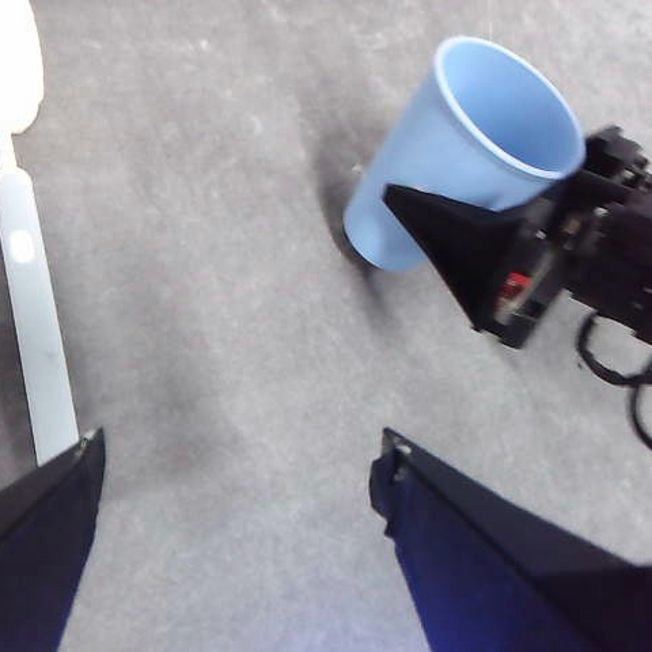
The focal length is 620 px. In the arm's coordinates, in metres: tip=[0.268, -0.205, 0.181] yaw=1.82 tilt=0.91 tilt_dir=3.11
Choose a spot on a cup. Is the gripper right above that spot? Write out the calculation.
Cup: pixel (463, 121)
Where the gripper would land: (110, 579)
Gap right in the picture: about 0.117 m
Gap up in the picture: about 0.181 m
Picture right, in the arm's axes = (cos(yaw), sin(yaw)) = (cos(1.82), sin(1.82)) = (-0.247, 0.969)
Picture up, in the arm's axes = (-sin(yaw), cos(yaw)) = (-0.969, -0.247)
Move = gap right * picture right + gap up * picture up = 0.117 * (-0.247, 0.969) + 0.181 * (-0.969, -0.247) = (-0.204, 0.069) m
New position = tip + move = (0.268, -0.205) + (-0.204, 0.069) = (0.064, -0.136) m
Length of the move = sqrt((-0.204)^2 + 0.069^2) = 0.215 m
Lined up (within 0.02 m)? 0.215 >= 0.02, so no
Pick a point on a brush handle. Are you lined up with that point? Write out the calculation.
Brush handle: pixel (40, 342)
Where the gripper would land: (110, 579)
Gap right in the picture: about -0.045 m
Gap up in the picture: about 0.095 m
Picture right, in the arm's axes = (cos(yaw), sin(yaw)) = (cos(1.82), sin(1.82)) = (-0.247, 0.969)
Picture up, in the arm's axes = (-sin(yaw), cos(yaw)) = (-0.969, -0.247)
Move = gap right * picture right + gap up * picture up = -0.045 * (-0.247, 0.969) + 0.095 * (-0.969, -0.247) = (-0.081, -0.067) m
New position = tip + move = (0.268, -0.205) + (-0.081, -0.067) = (0.187, -0.272) m
Length of the move = sqrt((-0.081)^2 + (-0.067)^2) = 0.105 m
Lined up (within 0.02 m)? 0.105 >= 0.02, so no
